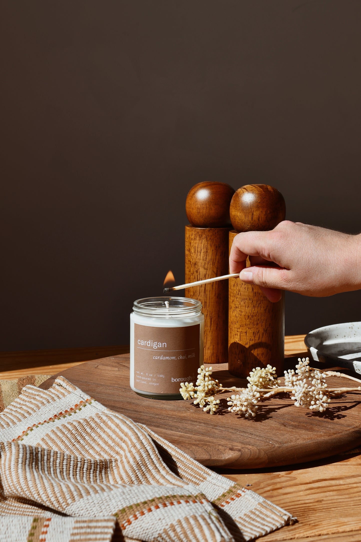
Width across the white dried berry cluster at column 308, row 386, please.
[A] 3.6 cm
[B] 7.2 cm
[A] 3.6 cm
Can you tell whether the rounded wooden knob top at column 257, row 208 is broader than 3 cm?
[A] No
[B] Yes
[B] Yes
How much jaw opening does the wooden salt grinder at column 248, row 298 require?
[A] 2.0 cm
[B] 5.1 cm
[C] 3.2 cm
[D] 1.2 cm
[B] 5.1 cm
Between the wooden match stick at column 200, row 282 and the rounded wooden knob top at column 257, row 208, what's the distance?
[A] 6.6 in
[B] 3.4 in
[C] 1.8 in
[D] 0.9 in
[B] 3.4 in
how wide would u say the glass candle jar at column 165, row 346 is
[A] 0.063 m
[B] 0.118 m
[A] 0.063 m
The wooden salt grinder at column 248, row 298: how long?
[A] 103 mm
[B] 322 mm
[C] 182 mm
[C] 182 mm
